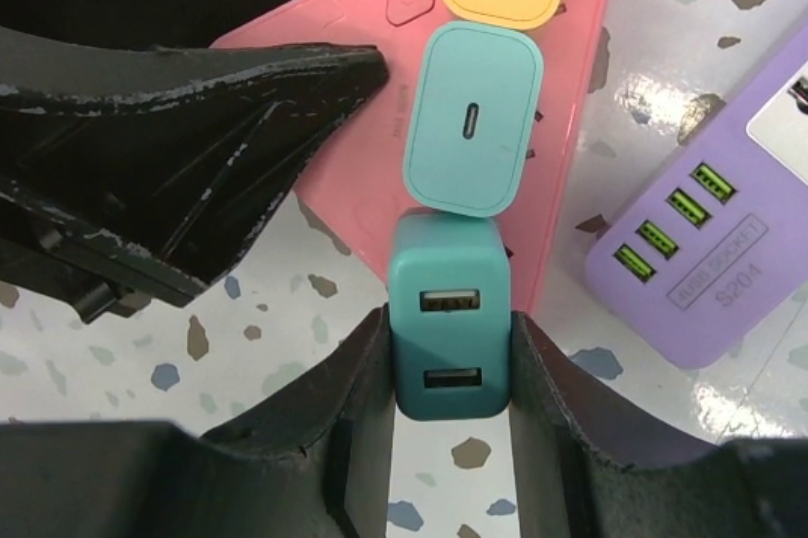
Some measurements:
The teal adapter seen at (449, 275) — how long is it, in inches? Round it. 2
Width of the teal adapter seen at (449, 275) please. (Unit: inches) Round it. 1
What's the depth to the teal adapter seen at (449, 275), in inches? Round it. 5
